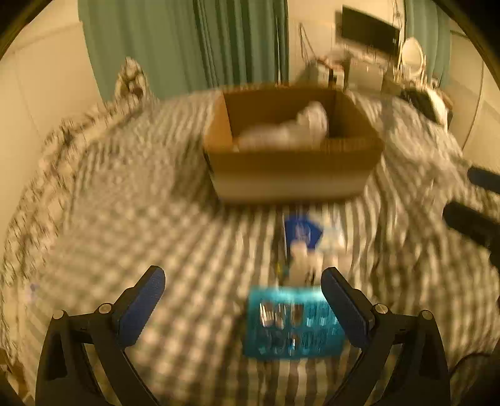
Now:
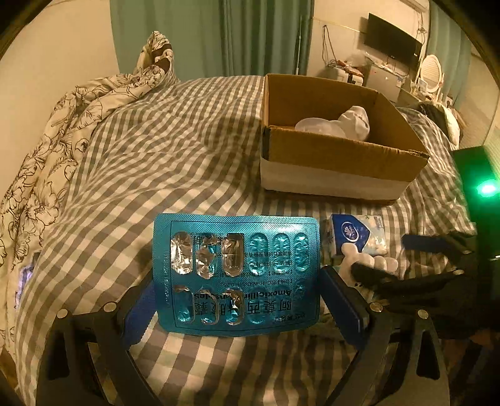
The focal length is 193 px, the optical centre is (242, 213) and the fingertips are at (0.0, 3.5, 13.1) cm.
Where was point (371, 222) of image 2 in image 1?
[325, 222]
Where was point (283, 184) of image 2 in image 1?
[237, 196]
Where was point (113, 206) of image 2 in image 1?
[99, 230]
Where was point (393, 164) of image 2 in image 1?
[341, 161]
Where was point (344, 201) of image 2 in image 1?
[303, 202]
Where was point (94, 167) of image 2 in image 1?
[83, 196]
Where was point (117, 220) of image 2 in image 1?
[102, 241]
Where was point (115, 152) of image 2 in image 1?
[98, 181]
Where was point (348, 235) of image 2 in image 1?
[300, 237]
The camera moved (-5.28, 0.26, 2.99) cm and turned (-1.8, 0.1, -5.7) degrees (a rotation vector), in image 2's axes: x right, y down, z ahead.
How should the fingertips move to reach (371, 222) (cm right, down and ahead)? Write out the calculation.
Same point in image 1: (325, 222)
Lens distortion: too large to triangulate
Depth by eye ≈ 19.4 cm
Right of the camera ≈ 15.4 cm
Down from the camera ≈ 1.1 cm
Offset = (right, down, depth) − fingertips = (15.4, 1.1, 19.4) − (0.0, 3.5, 13.1) = (15.4, -2.4, 6.3) cm
Would closing now pinch that exact spot? no
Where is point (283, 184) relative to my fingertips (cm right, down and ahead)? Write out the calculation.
Same point in image 1: (237, 196)
Lens distortion: small
Without the rotation = (237, 196) rotated by (1.8, -0.1, 5.7) degrees = (239, 189)
Shift in x = 239 − 283 = -44 px
Pixels from centre = 239 − 242 = -3 px
Depth = (focal length × move right − pixels from centre × move ahead) ÷ shift = (193 × (-5.28) − (-3) × 2.99) ÷ (-44) = (-1019.04 − (-8.97)) ÷ (-44) = -1010.07 ÷ (-44) = 23.0 cm
Right of the camera ≈ 5.0 cm
Down from the camera ≈ -3.6 cm
Offset = (right, down, depth) − fingertips = (5.0, -3.6, 23.0) − (0.0, 3.5, 13.1) = (5.0, -7.1, 9.9) cm
Would closing now pinch that exact spot? no
